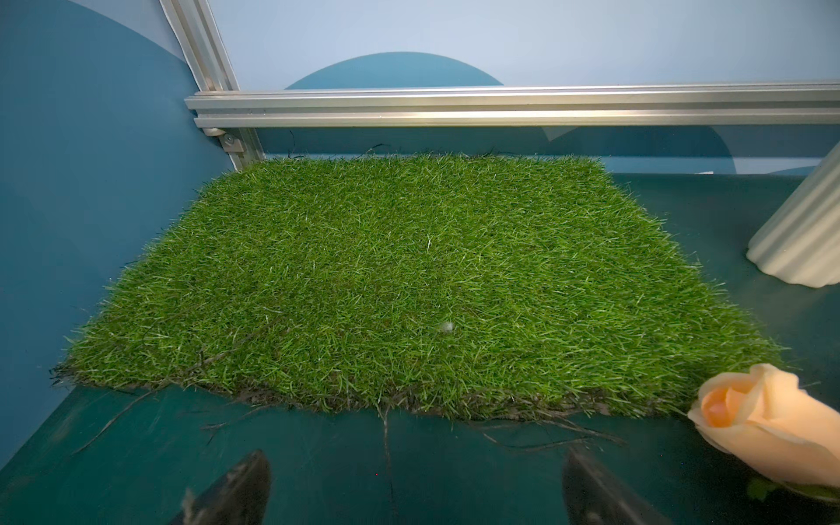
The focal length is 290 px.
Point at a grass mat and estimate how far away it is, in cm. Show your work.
Location: (408, 273)
Edge pixels: (116, 280), (724, 292)
Size in the image = sqrt((724 - 116)^2 + (292 - 280)^2) = 608 px
Actual size ≈ 48.1 cm
Distance = focal length * actual size / size in the image = 290 * 48.1 / 608 = 22.9 cm
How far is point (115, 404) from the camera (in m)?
0.18
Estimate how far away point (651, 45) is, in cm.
29.6
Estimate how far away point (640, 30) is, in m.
0.29
